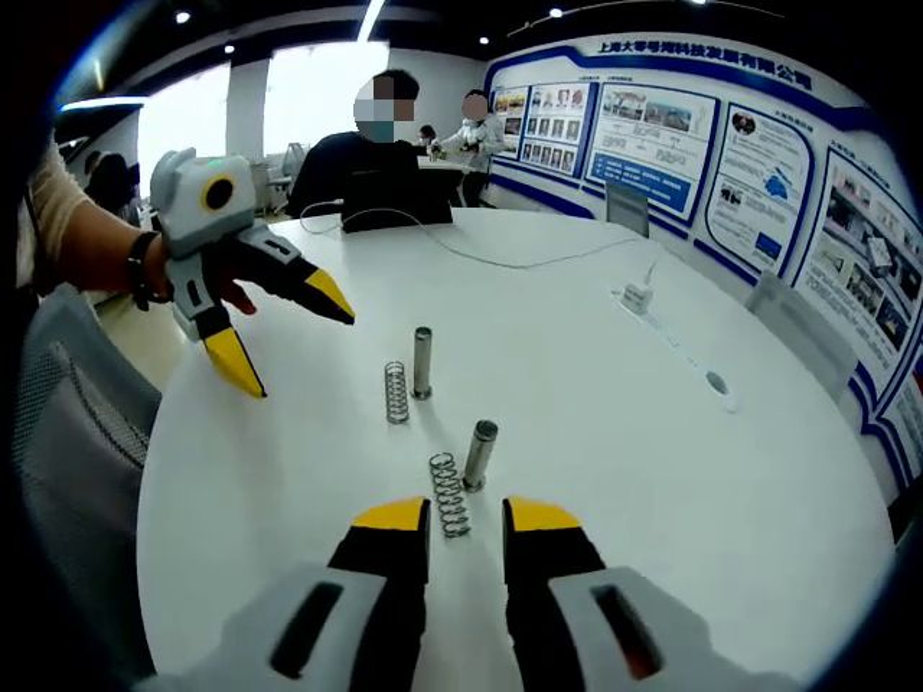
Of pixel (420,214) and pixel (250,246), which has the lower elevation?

Pixel (420,214).

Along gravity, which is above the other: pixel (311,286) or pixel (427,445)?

Pixel (311,286).

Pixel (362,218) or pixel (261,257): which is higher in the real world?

Pixel (261,257).

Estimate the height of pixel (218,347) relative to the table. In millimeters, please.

Approx. 77 mm.

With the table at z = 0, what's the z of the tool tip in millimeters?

Approx. 46 mm.

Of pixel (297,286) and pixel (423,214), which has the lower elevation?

Pixel (423,214).

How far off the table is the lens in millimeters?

Approx. 172 mm.

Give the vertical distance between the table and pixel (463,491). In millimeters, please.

Approx. 0 mm.

